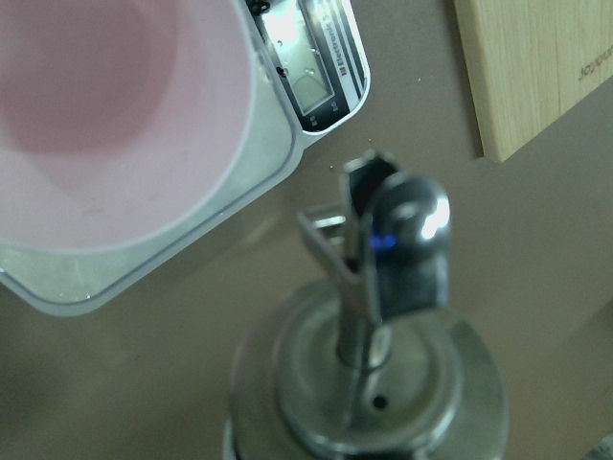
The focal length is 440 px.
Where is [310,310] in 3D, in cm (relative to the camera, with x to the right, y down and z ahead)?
(0.1, 3.2, 17.6)

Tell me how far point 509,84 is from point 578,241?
0.915 feet

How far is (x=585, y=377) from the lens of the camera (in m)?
0.739

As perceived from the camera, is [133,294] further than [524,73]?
No

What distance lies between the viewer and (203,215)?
21.4cm

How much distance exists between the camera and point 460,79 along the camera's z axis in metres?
0.300

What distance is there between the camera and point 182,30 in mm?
126

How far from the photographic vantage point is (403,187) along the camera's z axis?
0.115 meters

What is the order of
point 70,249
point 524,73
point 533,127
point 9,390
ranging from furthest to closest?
point 533,127
point 524,73
point 9,390
point 70,249

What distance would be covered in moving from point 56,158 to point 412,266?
112mm

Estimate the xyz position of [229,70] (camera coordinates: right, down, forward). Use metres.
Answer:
(-0.019, -0.039, 0.110)

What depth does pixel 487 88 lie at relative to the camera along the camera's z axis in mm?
296

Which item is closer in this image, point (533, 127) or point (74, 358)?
point (74, 358)

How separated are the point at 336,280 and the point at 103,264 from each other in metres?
0.121

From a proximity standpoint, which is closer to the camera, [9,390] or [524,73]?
[9,390]

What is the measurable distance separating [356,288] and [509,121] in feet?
0.832

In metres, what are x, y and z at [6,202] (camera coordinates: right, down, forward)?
(-0.072, -0.006, 0.106)

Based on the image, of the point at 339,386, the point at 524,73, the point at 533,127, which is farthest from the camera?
the point at 533,127

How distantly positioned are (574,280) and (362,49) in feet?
1.490

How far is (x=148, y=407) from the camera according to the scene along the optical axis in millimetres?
305

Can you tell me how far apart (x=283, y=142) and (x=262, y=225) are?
0.252ft

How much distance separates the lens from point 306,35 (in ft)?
0.700

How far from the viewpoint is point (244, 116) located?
0.358ft
